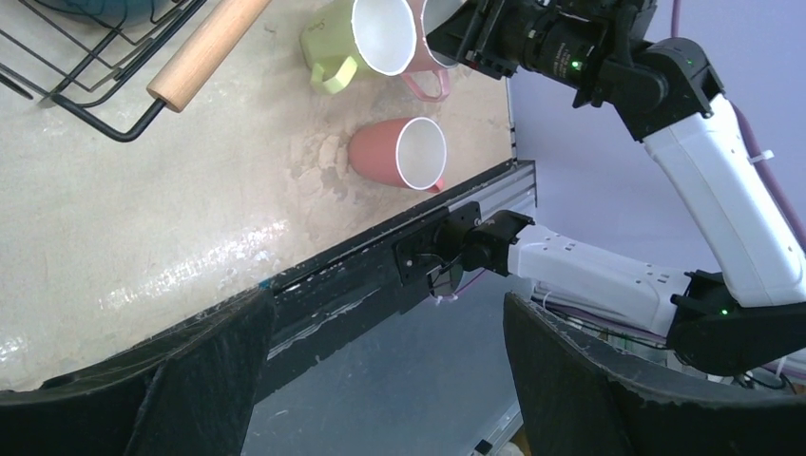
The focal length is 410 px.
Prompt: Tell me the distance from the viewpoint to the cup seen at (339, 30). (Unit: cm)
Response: Roughly 38.1 cm from the viewpoint.

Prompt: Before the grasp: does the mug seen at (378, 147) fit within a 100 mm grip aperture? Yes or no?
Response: yes

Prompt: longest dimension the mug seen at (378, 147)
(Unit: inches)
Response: It measures roughly 4.8 in.

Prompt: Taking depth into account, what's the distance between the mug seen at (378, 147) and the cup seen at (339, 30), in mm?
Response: Just about 130 mm.

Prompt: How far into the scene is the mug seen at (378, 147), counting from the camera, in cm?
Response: Somewhere near 46.8 cm.

